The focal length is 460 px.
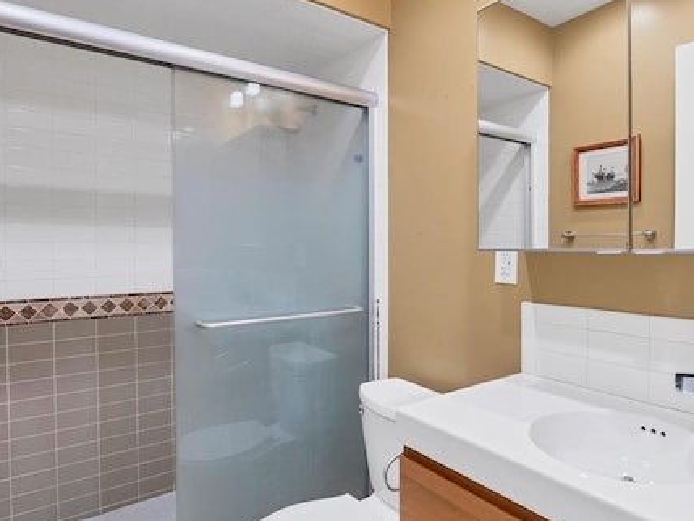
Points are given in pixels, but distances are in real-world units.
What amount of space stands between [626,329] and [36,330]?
234 cm

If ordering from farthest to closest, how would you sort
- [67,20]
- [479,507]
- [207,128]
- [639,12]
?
1. [207,128]
2. [67,20]
3. [639,12]
4. [479,507]

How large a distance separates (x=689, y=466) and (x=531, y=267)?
24.8 inches

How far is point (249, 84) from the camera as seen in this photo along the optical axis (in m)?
1.69

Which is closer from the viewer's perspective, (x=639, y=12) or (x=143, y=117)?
(x=639, y=12)

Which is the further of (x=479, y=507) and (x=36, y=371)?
(x=36, y=371)

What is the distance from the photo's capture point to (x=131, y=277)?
7.98 ft

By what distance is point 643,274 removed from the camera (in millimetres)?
1075

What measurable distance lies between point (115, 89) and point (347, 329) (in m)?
1.65

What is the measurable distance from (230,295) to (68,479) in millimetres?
1358

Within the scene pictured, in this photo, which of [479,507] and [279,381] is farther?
[279,381]

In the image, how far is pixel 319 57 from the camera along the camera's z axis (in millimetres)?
2221

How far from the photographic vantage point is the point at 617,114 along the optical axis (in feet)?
3.47

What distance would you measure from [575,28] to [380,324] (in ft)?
4.33

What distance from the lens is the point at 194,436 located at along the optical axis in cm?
166

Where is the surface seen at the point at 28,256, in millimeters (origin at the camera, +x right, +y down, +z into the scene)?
(-1398, -22, 2208)

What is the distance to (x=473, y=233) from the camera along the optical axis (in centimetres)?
154

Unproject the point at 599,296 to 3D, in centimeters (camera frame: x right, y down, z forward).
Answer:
(68, 10, 117)

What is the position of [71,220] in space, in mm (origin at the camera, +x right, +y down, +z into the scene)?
(-1267, -189, 2293)

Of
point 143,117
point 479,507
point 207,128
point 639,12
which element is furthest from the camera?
point 143,117

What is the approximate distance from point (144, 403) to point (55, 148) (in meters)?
1.29

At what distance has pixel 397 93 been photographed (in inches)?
73.3

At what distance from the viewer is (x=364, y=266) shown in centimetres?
203
